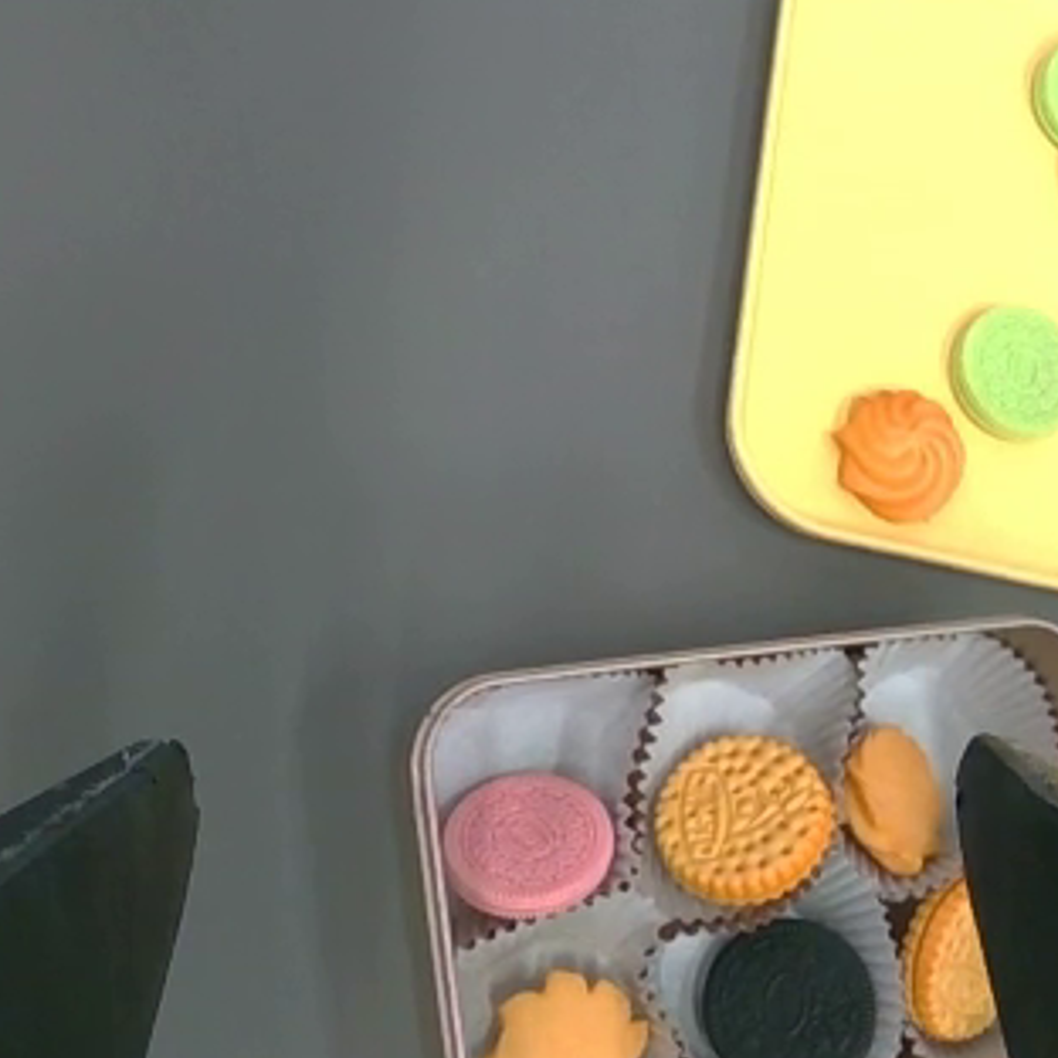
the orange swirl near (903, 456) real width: 3.8 cm
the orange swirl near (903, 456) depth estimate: 39.7 cm
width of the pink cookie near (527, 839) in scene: 4.3 cm
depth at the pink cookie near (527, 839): 34.1 cm
